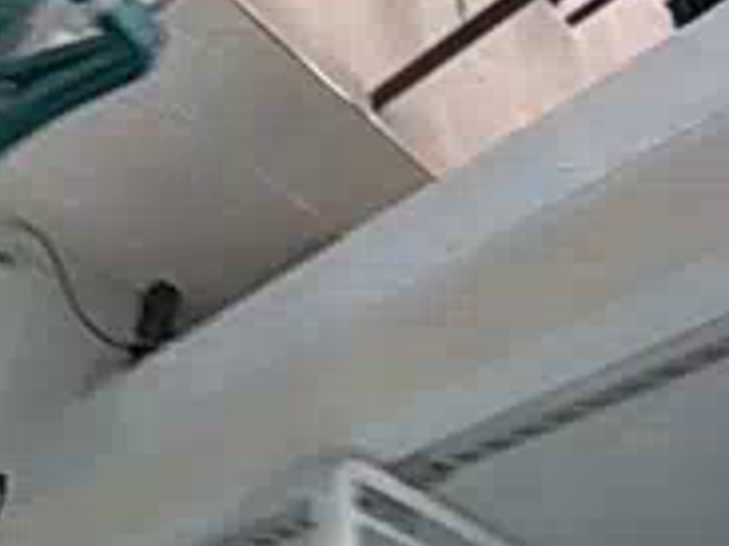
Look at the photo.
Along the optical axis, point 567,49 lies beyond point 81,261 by 1.100 m.
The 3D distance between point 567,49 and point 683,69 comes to 2.358 m.
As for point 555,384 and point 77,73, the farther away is point 555,384.
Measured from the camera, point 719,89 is 0.231 m away.
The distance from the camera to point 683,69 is 0.240 m.
